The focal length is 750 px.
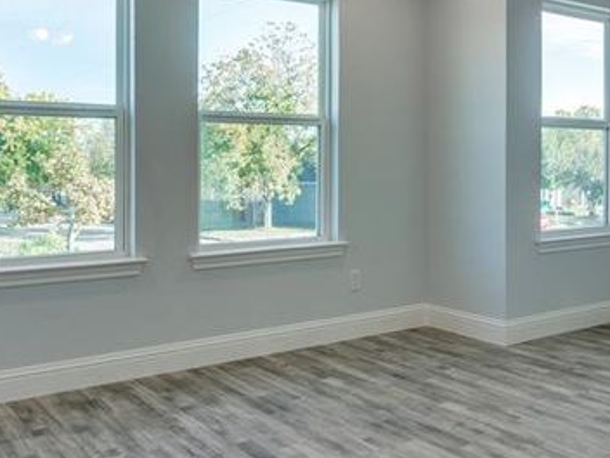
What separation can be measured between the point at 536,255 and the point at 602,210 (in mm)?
938

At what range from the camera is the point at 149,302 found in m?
4.27

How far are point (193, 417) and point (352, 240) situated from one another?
5.82 ft

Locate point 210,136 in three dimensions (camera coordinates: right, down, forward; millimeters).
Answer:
(-538, -556, 4464)

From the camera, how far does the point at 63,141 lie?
4.00 metres

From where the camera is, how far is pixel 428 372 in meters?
4.21

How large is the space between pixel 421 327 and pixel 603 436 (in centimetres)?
215

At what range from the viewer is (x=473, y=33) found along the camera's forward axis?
15.8 ft

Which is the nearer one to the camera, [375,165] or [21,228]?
[21,228]

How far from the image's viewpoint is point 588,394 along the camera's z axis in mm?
3743

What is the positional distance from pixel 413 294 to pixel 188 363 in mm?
1687

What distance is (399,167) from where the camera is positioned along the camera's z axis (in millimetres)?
5137

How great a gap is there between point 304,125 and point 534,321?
196cm

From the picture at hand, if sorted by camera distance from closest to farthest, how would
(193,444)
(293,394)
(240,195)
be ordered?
(193,444) → (293,394) → (240,195)

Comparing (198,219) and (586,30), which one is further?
(586,30)

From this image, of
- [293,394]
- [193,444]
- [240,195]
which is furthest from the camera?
[240,195]

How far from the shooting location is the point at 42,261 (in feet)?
13.1

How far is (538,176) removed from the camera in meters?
4.84

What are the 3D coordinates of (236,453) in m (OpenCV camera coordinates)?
(-0.26, 0.88, 3.17)

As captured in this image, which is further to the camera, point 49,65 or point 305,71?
point 305,71

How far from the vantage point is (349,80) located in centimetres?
487

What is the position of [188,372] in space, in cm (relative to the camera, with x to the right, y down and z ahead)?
(-62, 77, 435)

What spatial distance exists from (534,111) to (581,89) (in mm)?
696
